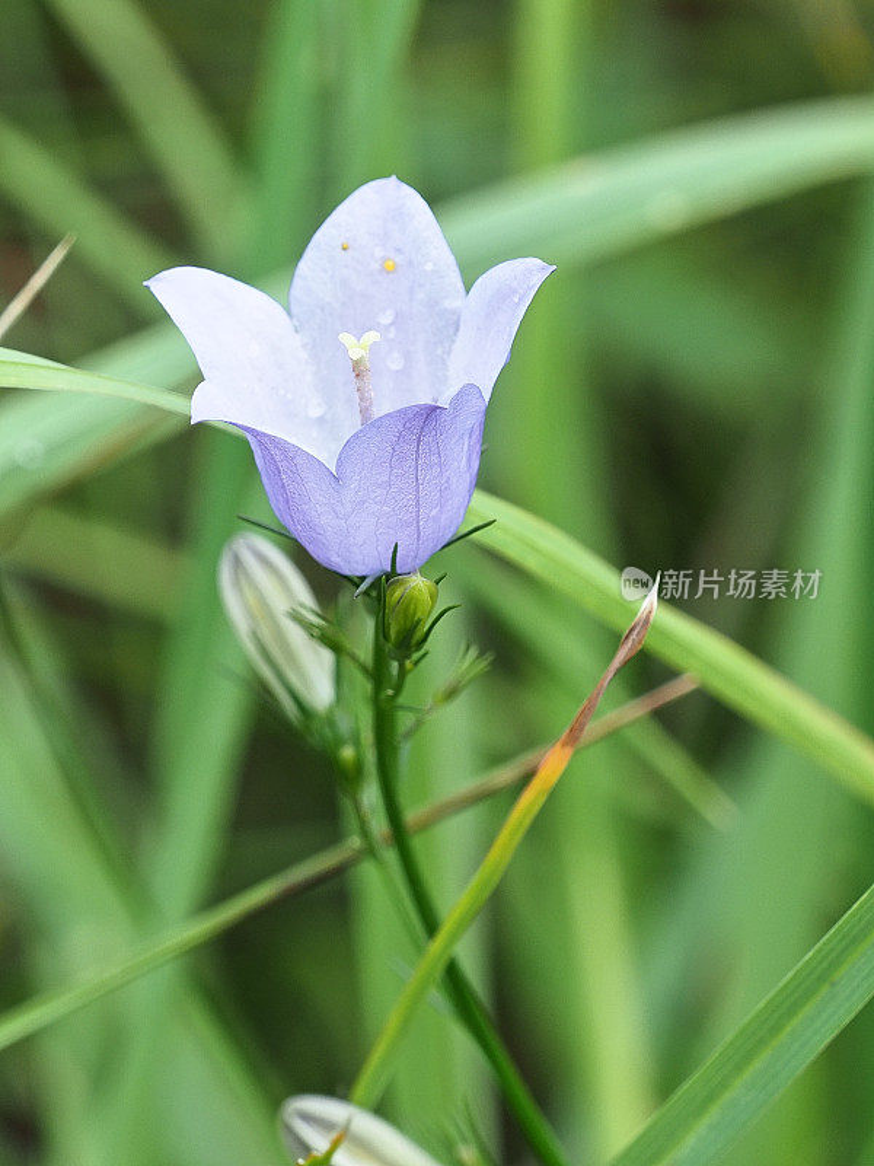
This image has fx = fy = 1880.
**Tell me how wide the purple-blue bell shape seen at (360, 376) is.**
2.2 centimeters

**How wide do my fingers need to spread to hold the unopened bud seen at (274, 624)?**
0.6 centimeters

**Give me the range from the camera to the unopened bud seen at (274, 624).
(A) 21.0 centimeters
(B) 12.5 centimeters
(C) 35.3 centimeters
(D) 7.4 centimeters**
(B) 12.5 centimeters

